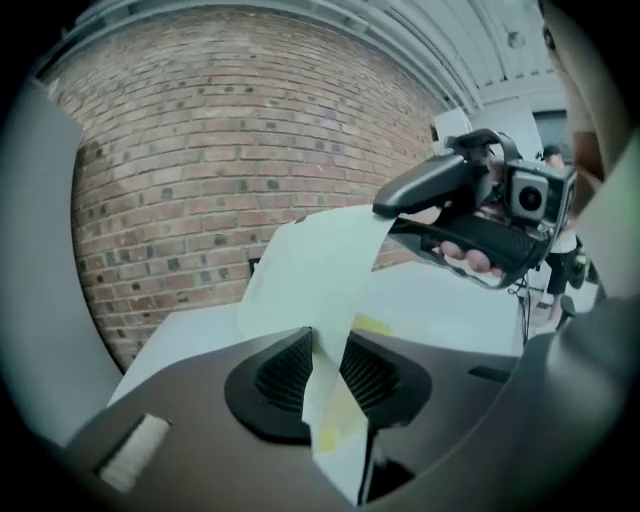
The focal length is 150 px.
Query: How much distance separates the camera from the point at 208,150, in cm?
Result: That's 37.9 cm.
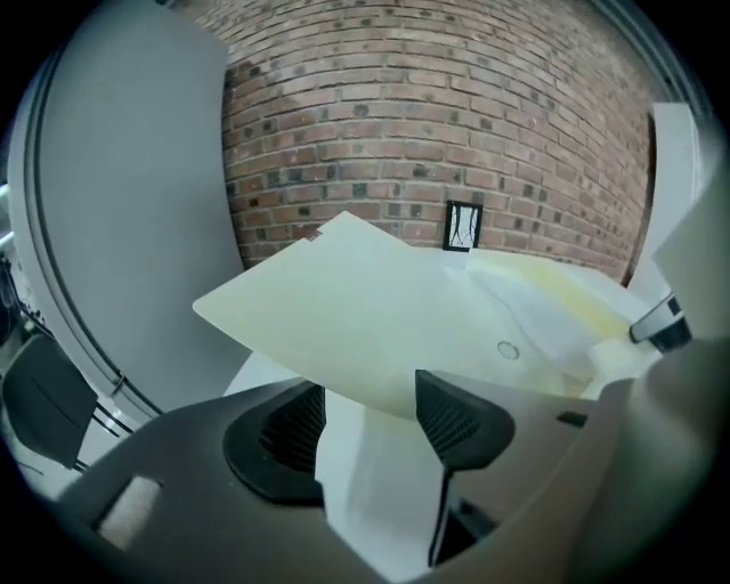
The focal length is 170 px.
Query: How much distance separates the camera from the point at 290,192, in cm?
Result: That's 48.0 cm.
